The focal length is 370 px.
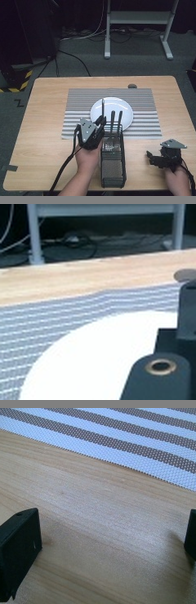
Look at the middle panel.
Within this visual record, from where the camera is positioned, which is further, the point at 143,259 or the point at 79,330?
the point at 143,259

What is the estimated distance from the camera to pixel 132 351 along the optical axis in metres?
0.338

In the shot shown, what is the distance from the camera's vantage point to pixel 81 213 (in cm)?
181.2

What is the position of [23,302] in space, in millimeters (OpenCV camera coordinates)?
(-76, 0, 426)

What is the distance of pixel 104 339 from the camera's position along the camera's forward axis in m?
0.344

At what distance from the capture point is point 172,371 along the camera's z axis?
68 mm

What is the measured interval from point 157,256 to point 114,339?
21.9cm

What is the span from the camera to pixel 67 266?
50.0 centimetres

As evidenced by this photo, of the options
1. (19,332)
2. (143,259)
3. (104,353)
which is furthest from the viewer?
(143,259)

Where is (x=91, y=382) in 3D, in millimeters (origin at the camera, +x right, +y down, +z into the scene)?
(-4, 64, 308)

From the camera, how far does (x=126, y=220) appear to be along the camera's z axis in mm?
2183

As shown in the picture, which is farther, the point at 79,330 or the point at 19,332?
the point at 19,332

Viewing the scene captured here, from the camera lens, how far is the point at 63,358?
32.2 cm

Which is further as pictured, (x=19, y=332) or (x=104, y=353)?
(x=19, y=332)

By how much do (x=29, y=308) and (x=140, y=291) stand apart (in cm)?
12.2

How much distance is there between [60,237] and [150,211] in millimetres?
559

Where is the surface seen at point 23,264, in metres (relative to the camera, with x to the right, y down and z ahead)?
(-0.337, -0.179, 1.884)

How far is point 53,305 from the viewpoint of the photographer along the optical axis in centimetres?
42.0

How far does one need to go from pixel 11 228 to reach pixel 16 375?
1751mm

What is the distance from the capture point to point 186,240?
2.155 metres

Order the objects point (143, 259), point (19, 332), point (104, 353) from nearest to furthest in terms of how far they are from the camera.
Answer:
point (104, 353), point (19, 332), point (143, 259)

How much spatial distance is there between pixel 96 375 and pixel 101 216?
1.912 meters

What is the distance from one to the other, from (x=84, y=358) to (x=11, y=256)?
1709 mm
